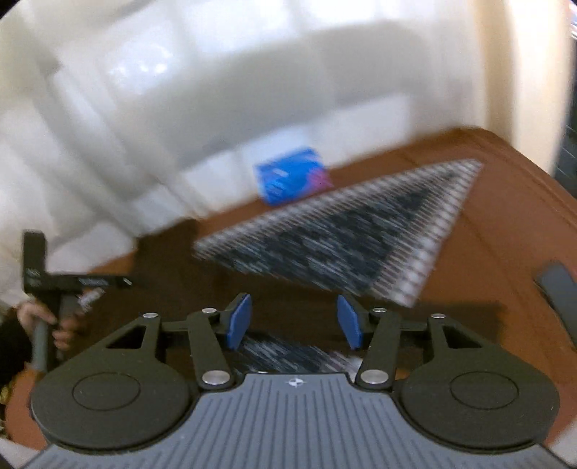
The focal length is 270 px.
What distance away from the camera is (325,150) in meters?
0.56

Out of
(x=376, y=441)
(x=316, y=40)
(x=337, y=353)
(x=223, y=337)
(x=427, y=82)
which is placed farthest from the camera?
(x=427, y=82)

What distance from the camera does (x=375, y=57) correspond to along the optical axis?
429 millimetres

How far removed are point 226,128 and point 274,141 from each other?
10.2 cm

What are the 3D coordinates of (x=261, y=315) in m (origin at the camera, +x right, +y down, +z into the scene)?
(-0.038, 0.118, 0.355)

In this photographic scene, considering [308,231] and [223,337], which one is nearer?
[223,337]

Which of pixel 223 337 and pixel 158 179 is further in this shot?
pixel 158 179

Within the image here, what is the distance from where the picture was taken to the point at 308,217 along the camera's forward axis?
0.46 meters

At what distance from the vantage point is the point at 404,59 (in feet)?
1.43

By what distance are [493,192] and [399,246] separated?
21.5 centimetres

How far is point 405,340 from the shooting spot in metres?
0.08

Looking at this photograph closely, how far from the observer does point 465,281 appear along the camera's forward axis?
29.2 cm

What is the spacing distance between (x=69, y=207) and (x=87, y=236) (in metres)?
0.10

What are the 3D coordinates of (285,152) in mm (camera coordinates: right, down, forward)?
(-8, -159, 545)

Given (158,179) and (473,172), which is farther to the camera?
(158,179)

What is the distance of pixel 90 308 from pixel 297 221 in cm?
49.4

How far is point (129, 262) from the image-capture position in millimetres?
555

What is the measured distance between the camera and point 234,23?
13.40 inches

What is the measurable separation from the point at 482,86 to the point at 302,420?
30.41 inches

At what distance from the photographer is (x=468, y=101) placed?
1.679ft

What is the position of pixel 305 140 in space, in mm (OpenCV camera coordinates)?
(33, -184, 535)

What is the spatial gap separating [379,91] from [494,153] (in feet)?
0.93

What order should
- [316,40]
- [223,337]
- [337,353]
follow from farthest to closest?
[316,40] > [337,353] > [223,337]
